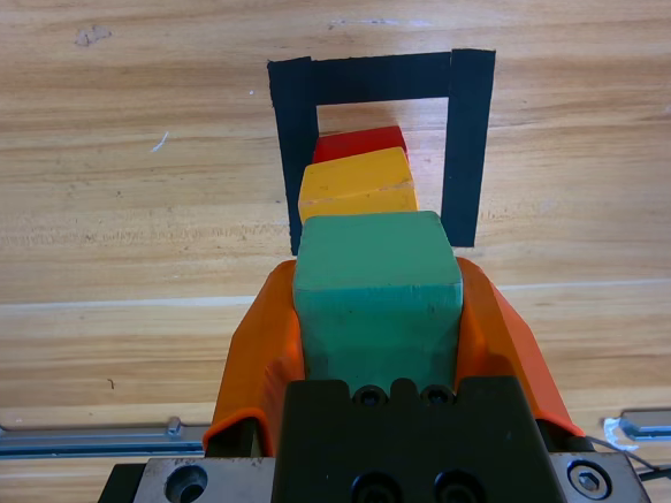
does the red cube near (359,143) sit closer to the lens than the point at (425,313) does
No.
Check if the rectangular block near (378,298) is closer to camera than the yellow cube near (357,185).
Yes.
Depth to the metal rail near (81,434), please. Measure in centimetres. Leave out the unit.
33.5
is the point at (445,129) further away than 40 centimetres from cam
No.
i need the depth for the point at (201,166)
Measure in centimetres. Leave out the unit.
23.1
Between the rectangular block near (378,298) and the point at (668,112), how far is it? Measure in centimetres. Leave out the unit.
19.5
